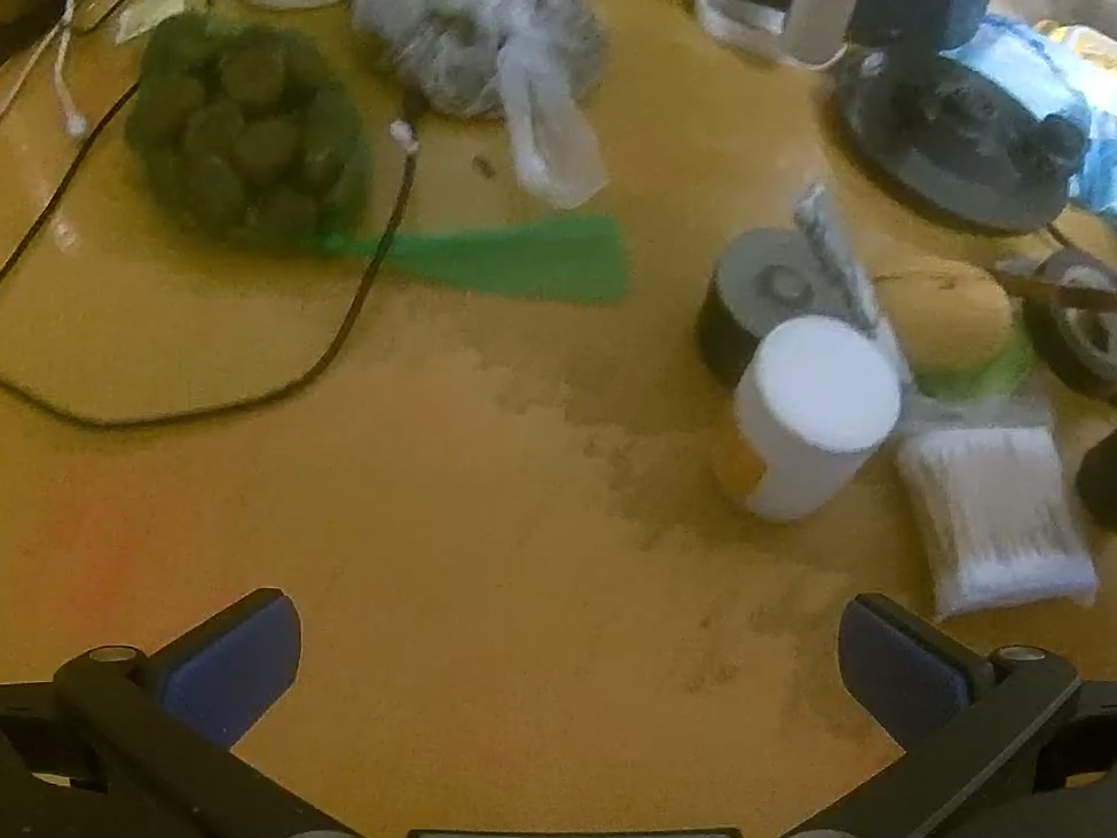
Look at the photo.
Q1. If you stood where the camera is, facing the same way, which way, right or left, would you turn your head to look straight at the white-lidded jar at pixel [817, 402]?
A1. right

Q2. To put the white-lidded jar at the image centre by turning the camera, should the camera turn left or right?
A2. right

